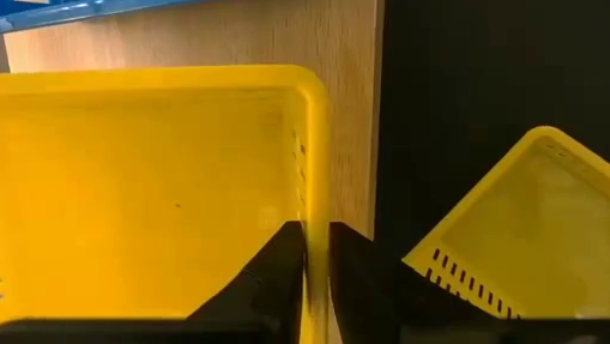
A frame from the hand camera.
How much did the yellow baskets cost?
The photo can't show what they cost, so I can't tell.
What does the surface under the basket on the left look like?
It looks like a light brown surface with a wood grain.
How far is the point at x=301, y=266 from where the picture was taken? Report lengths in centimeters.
8.3
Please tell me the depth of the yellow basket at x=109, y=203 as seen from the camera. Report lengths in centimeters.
16.3
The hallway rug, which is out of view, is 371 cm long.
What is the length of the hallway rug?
371 cm
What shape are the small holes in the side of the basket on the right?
They are narrow, elongated slots.
